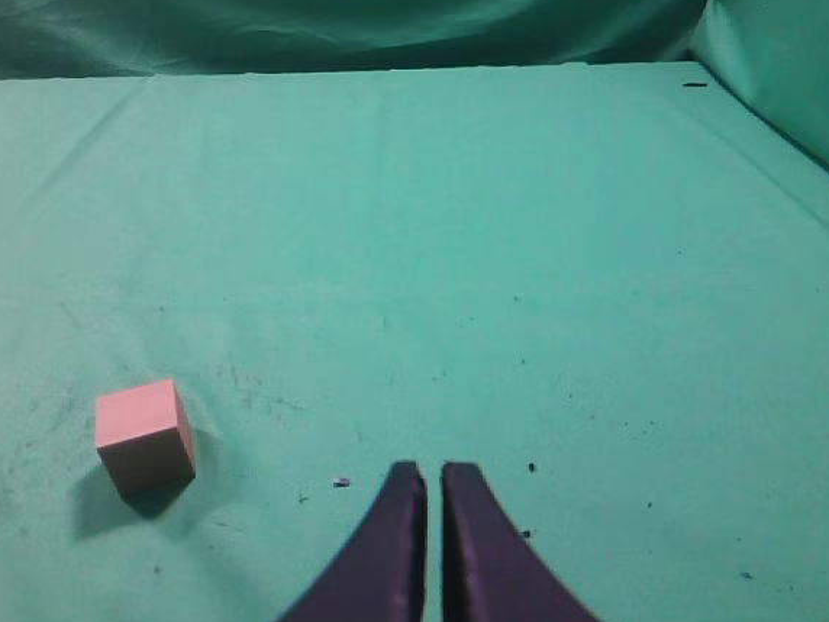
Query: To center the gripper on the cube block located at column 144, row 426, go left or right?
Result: For the cube block located at column 144, row 426, it's left.
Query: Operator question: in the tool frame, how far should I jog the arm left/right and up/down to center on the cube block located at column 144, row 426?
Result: It's 10.7 centimetres left and 8.0 centimetres down.
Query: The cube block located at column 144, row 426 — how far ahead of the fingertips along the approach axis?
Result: 13.5 centimetres or so.
